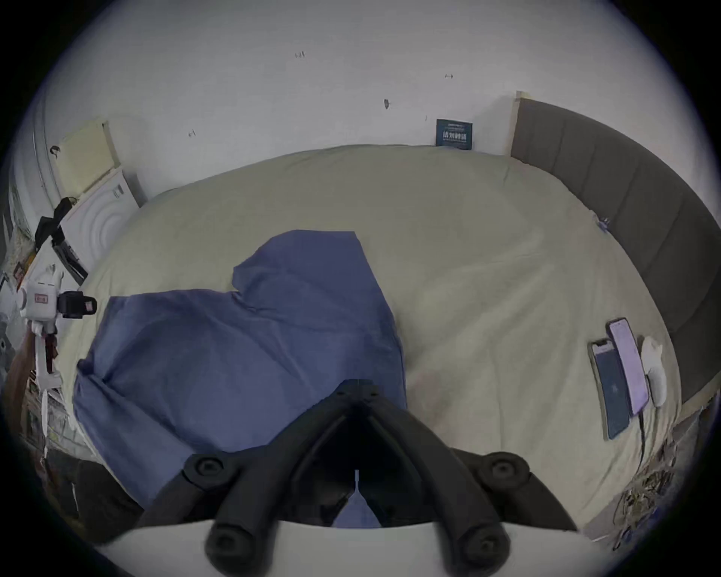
the surface at (383, 148) depth: 27.9 inches
viewer distance to the surface at (322, 375): 7.2 inches
farther target (the surface at (504, 189), the surface at (222, 321)): The surface at (504, 189)
